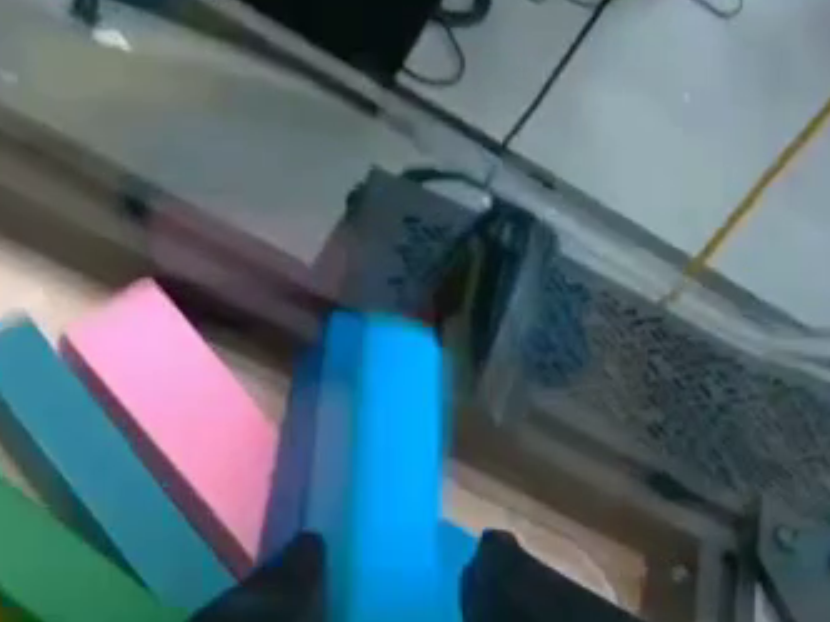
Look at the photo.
The blue bar at <383, 508> lies roughly 1.6 cm from the fingertips.
